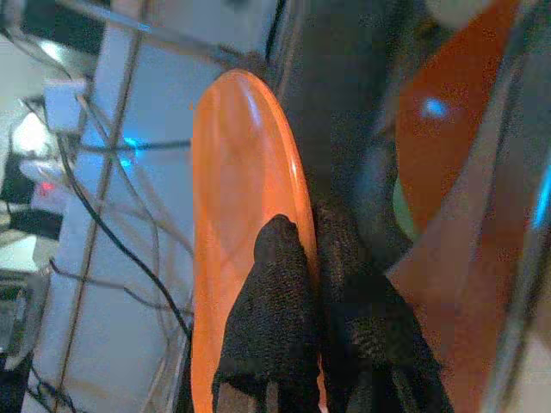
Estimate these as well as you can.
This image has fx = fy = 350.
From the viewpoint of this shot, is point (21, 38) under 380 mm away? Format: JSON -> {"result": false}
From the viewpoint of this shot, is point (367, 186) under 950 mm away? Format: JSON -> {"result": true}
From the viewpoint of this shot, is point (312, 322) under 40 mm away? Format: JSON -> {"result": false}
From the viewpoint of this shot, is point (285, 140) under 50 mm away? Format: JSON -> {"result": false}
